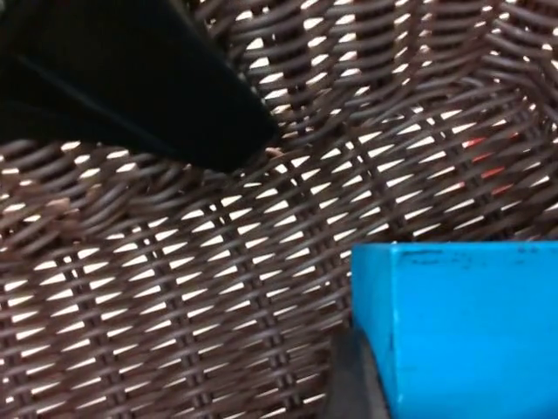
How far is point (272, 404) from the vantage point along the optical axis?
0.17m

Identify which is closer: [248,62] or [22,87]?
[22,87]

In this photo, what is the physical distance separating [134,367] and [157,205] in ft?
0.17

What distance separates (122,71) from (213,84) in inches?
0.89

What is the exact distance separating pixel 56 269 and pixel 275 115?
0.09 metres

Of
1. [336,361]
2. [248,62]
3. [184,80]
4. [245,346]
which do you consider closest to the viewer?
[336,361]

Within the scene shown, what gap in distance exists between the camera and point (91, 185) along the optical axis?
0.16m

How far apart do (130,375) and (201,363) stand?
0.02 m

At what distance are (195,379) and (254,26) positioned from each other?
0.11 metres

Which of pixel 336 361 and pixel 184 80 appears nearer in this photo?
pixel 336 361

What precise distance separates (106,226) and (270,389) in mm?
73

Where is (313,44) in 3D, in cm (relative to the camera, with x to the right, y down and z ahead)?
(1.0, -5.2, 15.5)

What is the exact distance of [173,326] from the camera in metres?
0.17

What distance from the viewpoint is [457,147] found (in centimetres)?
17.0

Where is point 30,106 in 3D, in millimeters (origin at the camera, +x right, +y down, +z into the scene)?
(-47, -23, 102)

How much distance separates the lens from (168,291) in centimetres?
17.3

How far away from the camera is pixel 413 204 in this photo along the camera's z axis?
0.17 meters

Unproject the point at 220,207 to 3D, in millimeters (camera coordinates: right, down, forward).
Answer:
(-19, -6, 176)

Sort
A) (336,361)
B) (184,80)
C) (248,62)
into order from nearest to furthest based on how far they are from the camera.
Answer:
(336,361)
(184,80)
(248,62)

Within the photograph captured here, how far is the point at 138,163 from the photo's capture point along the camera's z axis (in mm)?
151

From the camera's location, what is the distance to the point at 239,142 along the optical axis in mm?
147

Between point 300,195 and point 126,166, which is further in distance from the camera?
point 300,195

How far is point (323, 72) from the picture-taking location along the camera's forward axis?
158 mm
